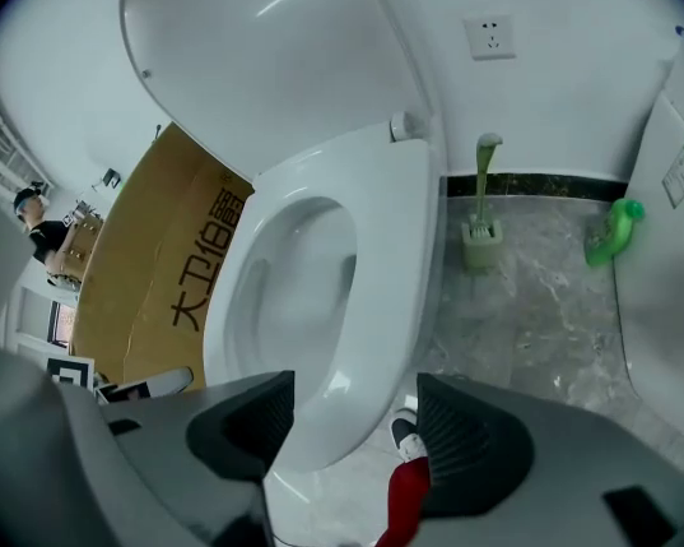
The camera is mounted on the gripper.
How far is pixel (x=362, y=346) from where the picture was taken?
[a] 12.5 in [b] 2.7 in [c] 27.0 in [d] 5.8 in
[d]
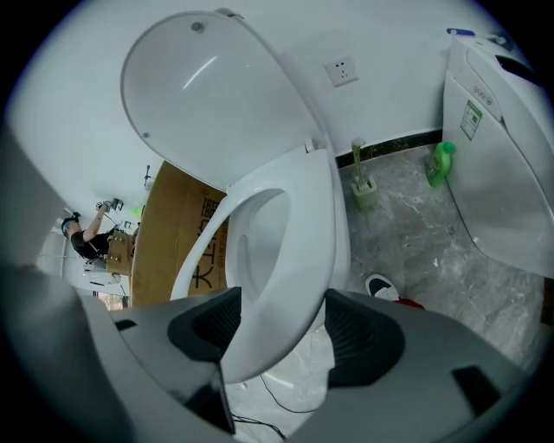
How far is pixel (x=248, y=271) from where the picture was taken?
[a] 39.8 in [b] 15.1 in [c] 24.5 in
[b]
